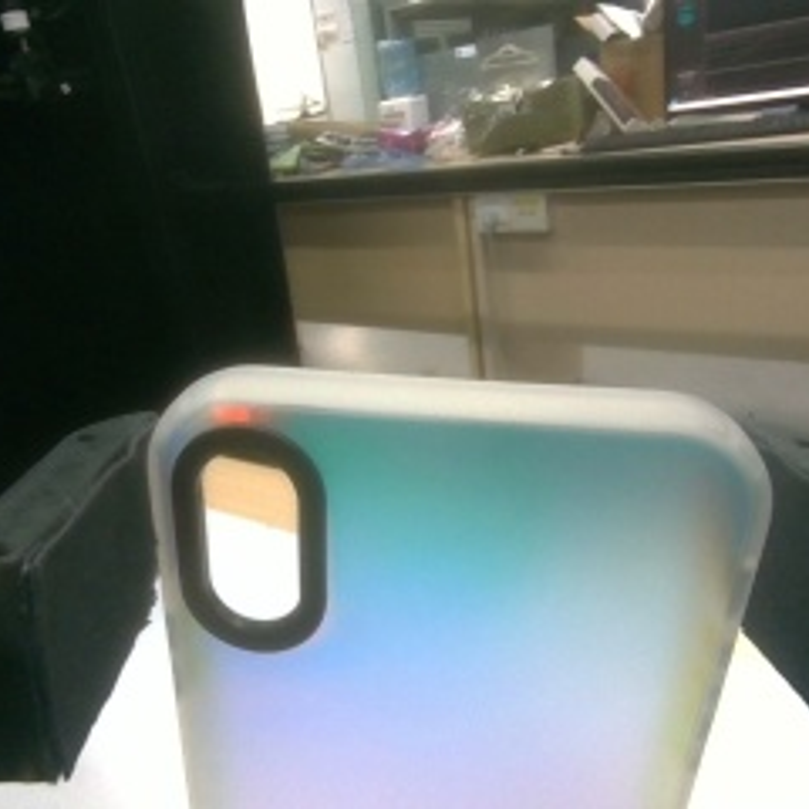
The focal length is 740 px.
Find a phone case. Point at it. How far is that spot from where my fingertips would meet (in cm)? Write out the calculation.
Where the fingertips would meet: pixel (426, 448), depth: about 11.2 cm
Phone case: pixel (483, 669), depth: about 8.6 cm
Ahead = object depth - fingertip depth = 8.6 - 11.2 = -2.6 cm
Right of the fingertips: about 0.5 cm
Down from the fingertips: about 2.4 cm
Straight-line distance = sqrt(ahead^2 + right^2 + down^2) = sqrt((-2.6)^2 + 0.5^2 + 2.4^2) = 3.6 cm
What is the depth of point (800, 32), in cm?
147.0
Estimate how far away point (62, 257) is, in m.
1.385
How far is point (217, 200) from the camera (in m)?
1.422
